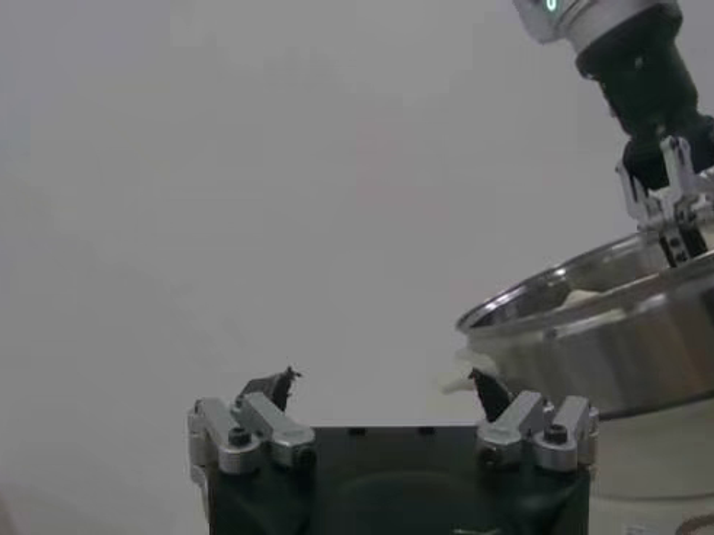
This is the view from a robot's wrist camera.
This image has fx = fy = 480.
viewer distance to the spot at pixel (611,369) = 27 cm
closer one (the spot at pixel (35,333), the spot at pixel (553,279)) = The spot at pixel (553,279)
depth to the spot at pixel (12,60) = 66 cm
farther one between the spot at pixel (380,367) and the spot at pixel (563,285) = The spot at pixel (380,367)
